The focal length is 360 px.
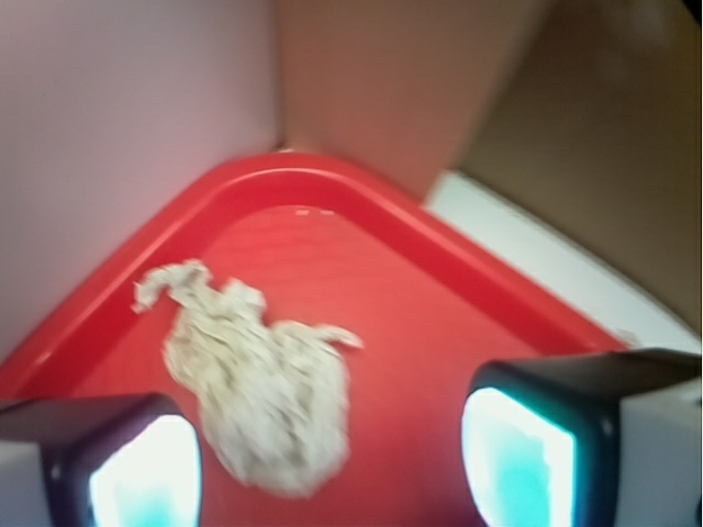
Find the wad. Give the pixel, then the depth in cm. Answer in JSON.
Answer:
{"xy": [258, 380], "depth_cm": 13.7}

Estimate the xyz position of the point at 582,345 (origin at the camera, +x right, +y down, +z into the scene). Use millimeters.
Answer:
(101, 31, 142)

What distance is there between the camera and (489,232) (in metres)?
0.180

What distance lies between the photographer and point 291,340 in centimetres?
14.8

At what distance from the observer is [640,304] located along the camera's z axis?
0.170 meters

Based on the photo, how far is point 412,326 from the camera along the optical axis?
158 mm

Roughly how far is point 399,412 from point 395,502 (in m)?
0.033

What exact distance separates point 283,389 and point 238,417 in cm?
1.9

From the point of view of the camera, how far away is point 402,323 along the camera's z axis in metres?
0.159

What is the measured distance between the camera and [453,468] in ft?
0.456

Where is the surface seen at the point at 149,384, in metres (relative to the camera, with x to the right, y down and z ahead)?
(-0.074, 0.047, 0.143)

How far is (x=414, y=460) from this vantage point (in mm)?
139

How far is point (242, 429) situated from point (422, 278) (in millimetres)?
99

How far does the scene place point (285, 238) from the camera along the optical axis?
170 millimetres

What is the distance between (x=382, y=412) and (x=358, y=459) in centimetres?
2.0

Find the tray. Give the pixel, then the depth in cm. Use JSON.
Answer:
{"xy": [439, 328], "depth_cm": 15.9}
